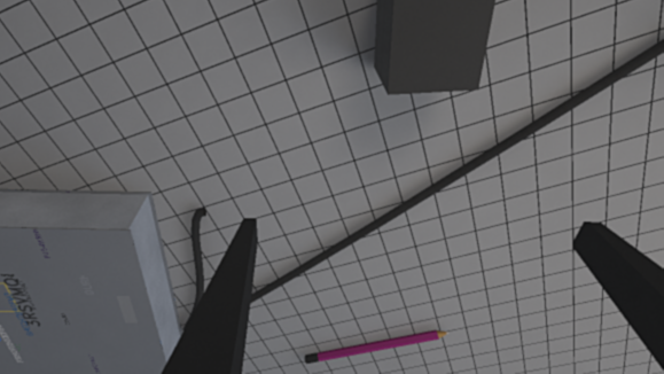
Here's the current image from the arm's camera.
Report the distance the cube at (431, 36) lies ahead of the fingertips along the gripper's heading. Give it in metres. Along the gripper's pointing direction, the cube at (431, 36) lies ahead of the fingertips by 0.067 m.
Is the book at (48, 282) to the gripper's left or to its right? The book at (48, 282) lies to the gripper's left.
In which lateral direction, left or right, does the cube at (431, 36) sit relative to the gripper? Relative to the end effector, the cube at (431, 36) falls on the right.
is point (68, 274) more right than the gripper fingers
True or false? False.
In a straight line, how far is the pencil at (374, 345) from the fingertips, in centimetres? From the end effector fingertips to the pencil at (374, 345) it is 22.8 cm.
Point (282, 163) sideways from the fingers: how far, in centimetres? The lateral move that lines the hand up with point (282, 163) is 4.5 cm to the left.
